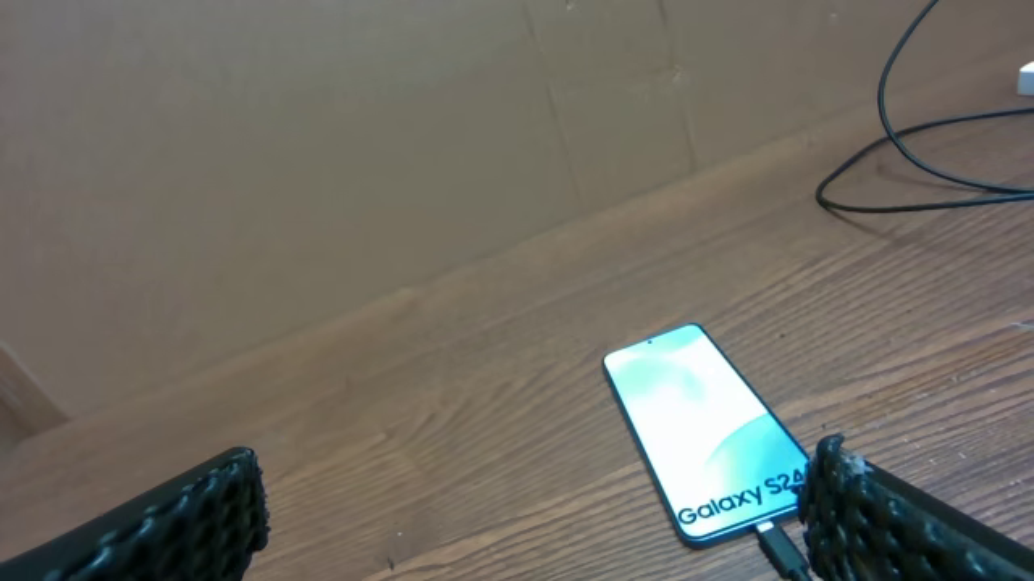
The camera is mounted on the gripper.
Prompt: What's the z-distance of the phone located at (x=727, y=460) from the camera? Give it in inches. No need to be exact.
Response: 11 inches.

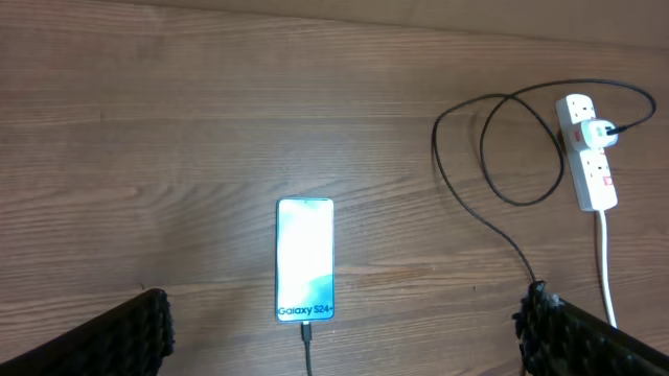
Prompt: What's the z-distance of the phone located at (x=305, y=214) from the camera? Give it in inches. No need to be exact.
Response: 18 inches.

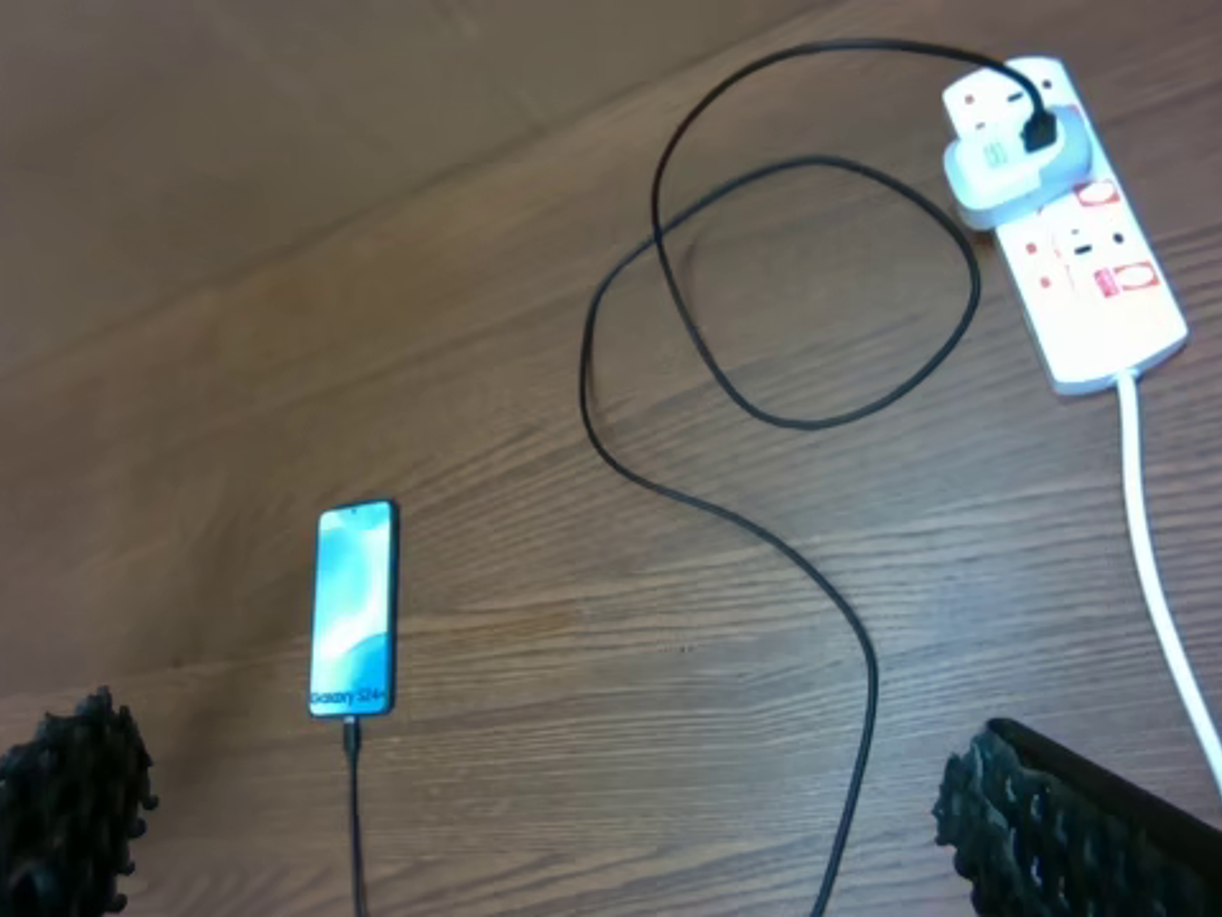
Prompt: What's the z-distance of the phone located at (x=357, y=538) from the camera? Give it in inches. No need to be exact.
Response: 25 inches.

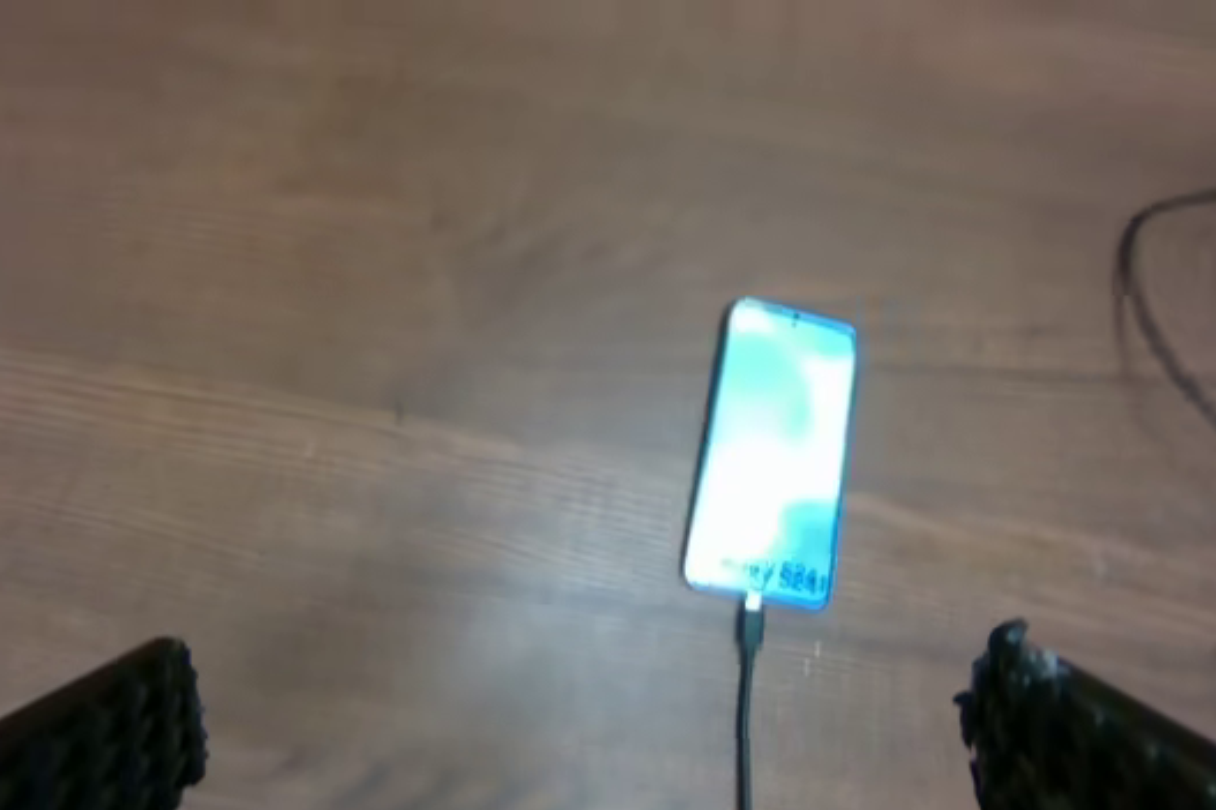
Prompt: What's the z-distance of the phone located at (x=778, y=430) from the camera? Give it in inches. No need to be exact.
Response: 16 inches.

